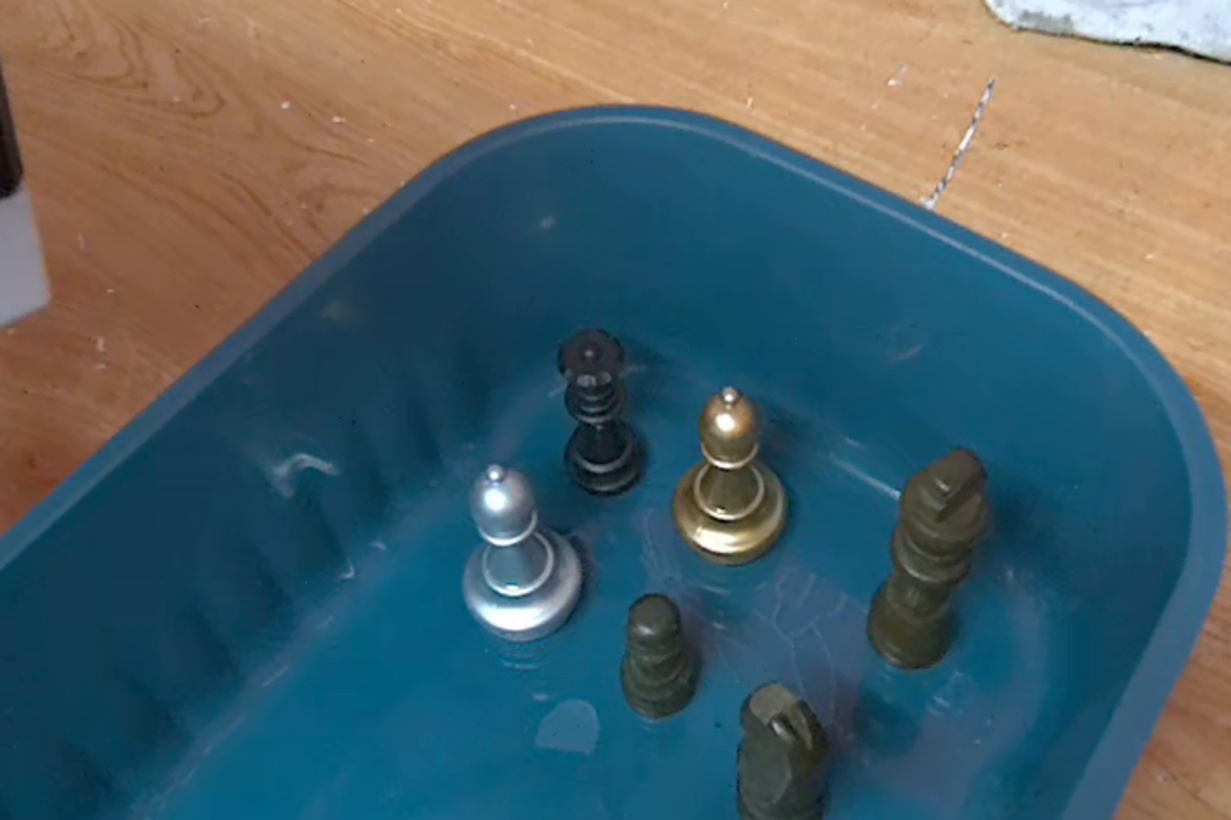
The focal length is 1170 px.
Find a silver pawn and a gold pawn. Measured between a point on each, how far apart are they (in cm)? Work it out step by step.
Silver pawn: at (523, 580), depth: about 24.5 cm
Gold pawn: at (733, 492), depth: about 25.6 cm
Difference in the image plane: about 4.7 cm
Depth difference = 25.6 - 24.5 = 1.1 cm
Total distance = sqrt(difference in the image plane^2 + depth difference^2) = sqrt(4.7^2 + 1.1^2) = 4.8 cm
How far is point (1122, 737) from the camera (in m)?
0.168
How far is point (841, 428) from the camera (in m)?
0.271
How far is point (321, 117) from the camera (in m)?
0.356
